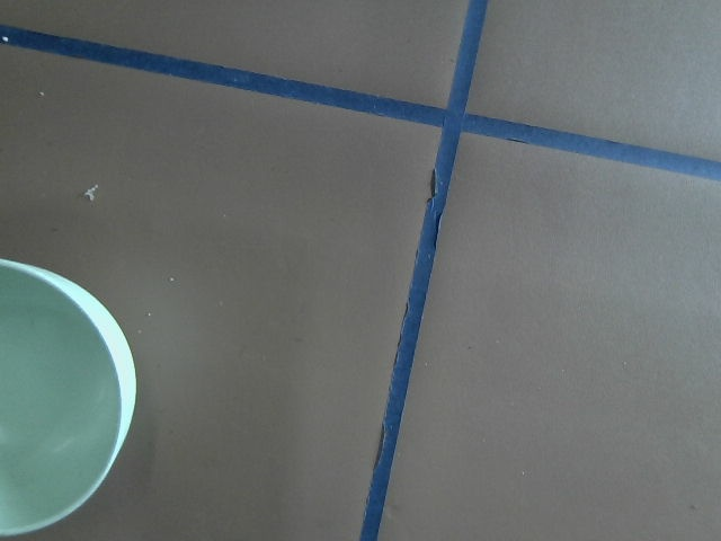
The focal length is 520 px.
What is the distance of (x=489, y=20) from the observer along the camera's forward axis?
282 millimetres

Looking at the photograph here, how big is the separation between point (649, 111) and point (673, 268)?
89 mm

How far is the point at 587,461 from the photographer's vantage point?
30.4 cm

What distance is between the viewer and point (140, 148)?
0.290 metres

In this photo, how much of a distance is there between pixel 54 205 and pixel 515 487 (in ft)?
1.019

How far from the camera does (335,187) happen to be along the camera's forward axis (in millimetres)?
291

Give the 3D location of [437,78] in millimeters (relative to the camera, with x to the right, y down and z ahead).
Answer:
(41, -104, 285)

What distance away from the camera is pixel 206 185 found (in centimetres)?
29.2

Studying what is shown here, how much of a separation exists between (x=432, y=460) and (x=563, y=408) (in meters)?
0.082

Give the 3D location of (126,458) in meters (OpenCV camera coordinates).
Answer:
(-0.139, 0.112, 0.307)

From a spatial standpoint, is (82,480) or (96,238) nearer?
(82,480)

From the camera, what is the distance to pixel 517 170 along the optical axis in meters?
0.289

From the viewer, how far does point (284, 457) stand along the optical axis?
30.5 cm

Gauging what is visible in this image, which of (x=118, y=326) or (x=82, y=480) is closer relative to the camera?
(x=82, y=480)

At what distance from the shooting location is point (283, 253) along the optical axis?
295mm

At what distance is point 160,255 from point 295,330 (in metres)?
0.088

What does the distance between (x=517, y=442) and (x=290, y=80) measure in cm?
24.3

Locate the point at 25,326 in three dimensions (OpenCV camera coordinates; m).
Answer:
(-0.189, 0.032, 0.291)

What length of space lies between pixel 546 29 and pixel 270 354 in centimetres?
23.6

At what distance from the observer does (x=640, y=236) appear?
29.2 centimetres
